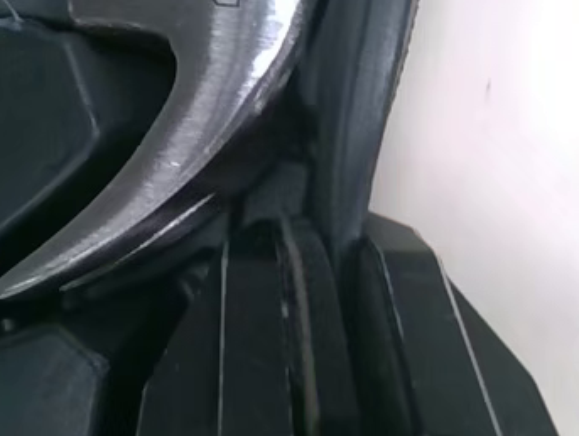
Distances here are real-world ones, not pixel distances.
What's the as-the-crow-flies distance from the point at x=228, y=44 to the point at x=497, y=178?
The point at x=228, y=44 and the point at x=497, y=178 are 52 mm apart.
I want to know how far the point at x=368, y=169 is from the camera.
The camera depth at the point at x=368, y=169 is 87 mm.
Which sits in front relative to the camera, the point at x=98, y=198 or the point at x=542, y=430?
Between the point at x=98, y=198 and the point at x=542, y=430, the one more in the foreground is the point at x=542, y=430.
Tell me the distance from the camera to the point at x=566, y=0.
From where the picture was taken, the point at x=566, y=0 is about 114 mm away.
Guess how far the point at x=497, y=178 is from the lens.
The point at x=497, y=178 lies at roughly 112 mm from the camera.
Now find how far the point at x=368, y=169 is from the point at x=542, y=430.
Measured point to point, the point at x=542, y=430 and the point at x=368, y=169 are 38 mm apart.
Please identify which of the point at x=228, y=44 and the point at x=562, y=330 is nearest the camera.
The nearer to the camera, of the point at x=228, y=44 and the point at x=562, y=330, is the point at x=228, y=44.
If you measured straight from the point at x=566, y=0 to the point at x=98, y=198 with a ruler, what would you get?
The segment joining the point at x=566, y=0 and the point at x=98, y=198 has a length of 83 mm.
